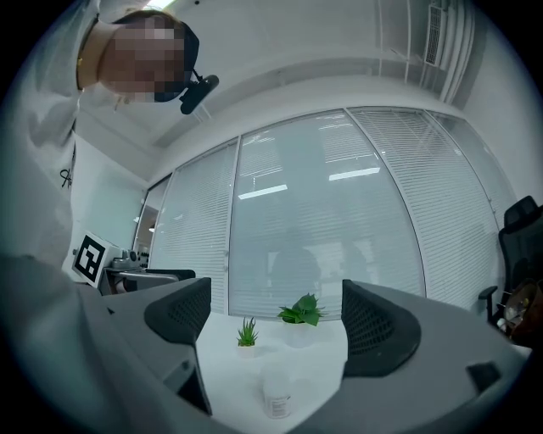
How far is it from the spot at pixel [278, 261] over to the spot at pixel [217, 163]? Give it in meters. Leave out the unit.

1.067

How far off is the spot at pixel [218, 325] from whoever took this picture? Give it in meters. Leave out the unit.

0.461

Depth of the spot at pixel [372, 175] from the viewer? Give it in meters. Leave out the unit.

0.632

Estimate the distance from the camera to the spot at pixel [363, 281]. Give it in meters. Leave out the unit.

0.485

